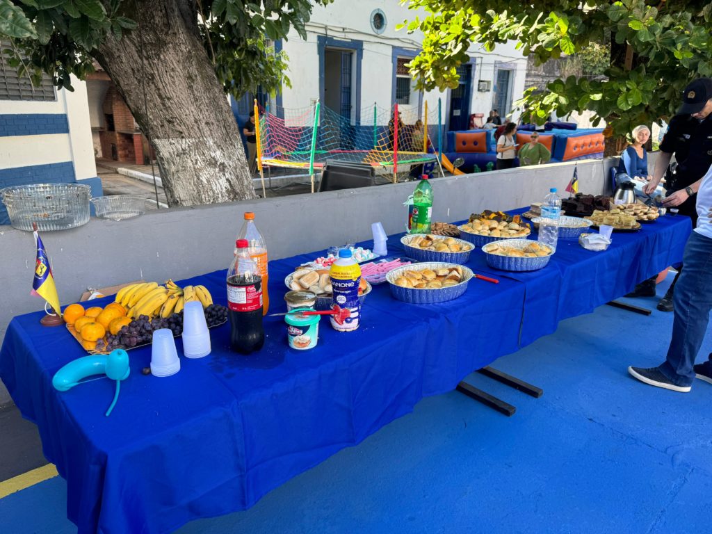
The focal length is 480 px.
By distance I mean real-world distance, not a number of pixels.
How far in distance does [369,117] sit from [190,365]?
12.9m

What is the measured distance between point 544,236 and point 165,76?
2.84 m

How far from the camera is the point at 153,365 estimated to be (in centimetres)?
152

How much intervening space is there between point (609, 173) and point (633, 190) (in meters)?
1.54

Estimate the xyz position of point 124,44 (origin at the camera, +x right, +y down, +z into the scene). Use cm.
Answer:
(-161, -154, 334)

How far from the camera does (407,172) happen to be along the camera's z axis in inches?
442

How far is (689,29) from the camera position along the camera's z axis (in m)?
4.74

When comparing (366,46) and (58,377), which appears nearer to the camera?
(58,377)

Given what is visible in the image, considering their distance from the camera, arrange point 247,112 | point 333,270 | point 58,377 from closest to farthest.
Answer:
point 58,377, point 333,270, point 247,112

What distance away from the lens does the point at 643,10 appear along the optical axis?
4.58m

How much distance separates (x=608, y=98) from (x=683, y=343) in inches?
126

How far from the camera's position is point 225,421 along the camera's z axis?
140cm

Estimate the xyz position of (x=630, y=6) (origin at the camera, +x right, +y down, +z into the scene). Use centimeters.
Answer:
(260, -246, 455)

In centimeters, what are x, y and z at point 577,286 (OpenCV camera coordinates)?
(131, 11, 284)

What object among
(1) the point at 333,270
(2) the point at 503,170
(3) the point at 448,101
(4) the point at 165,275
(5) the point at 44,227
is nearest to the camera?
(1) the point at 333,270

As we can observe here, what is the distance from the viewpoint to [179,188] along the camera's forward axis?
3.76 metres

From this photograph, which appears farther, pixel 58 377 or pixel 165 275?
pixel 165 275

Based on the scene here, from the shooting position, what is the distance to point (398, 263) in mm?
2574

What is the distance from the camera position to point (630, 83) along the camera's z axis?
503 cm

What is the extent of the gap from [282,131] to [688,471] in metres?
10.2

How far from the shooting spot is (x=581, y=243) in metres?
3.16

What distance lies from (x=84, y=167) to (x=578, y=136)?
11307 mm

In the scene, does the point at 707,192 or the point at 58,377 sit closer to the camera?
the point at 58,377
